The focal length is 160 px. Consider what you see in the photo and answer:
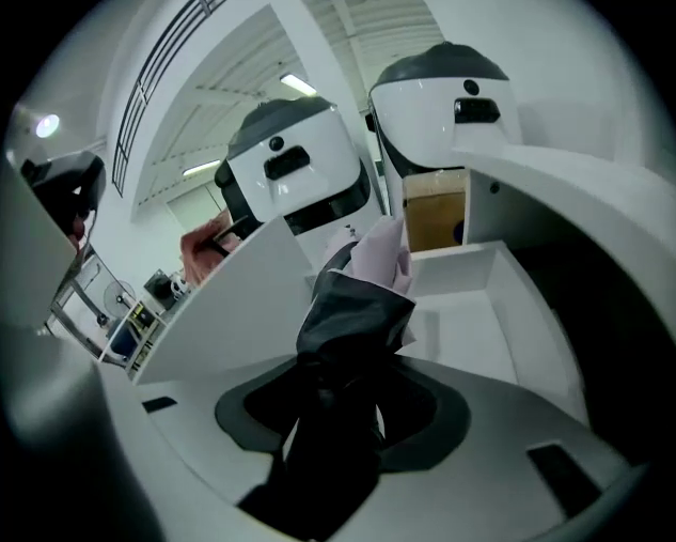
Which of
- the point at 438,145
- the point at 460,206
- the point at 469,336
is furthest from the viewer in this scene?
the point at 438,145

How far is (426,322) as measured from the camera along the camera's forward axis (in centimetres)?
21.2

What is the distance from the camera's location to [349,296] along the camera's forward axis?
0.084 m

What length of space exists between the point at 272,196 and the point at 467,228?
655mm

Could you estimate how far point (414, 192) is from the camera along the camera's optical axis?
28.9 cm

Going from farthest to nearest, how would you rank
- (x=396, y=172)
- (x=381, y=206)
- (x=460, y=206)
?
(x=381, y=206)
(x=396, y=172)
(x=460, y=206)

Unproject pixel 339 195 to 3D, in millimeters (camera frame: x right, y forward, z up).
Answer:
(4, 606, 302)

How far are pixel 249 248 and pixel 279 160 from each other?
1.694 feet

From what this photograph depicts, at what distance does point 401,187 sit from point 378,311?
646mm

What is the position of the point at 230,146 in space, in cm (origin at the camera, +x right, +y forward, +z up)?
(-44.6, 49.6, 51.4)

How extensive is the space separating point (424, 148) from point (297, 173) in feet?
1.506

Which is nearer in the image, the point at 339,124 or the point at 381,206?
the point at 339,124

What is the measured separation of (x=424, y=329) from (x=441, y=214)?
228mm

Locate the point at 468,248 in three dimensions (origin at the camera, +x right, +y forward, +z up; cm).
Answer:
(17.7, 18.3, 3.1)

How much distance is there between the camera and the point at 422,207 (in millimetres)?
290

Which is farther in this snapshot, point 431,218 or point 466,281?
point 431,218

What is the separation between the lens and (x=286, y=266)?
240 mm

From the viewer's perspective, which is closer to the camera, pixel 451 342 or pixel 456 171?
pixel 451 342

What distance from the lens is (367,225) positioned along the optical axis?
69.5 centimetres

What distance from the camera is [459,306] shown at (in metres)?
0.205

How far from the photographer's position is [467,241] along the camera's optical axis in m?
0.195

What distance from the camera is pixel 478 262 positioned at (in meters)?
0.184

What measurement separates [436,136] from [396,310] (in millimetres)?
594
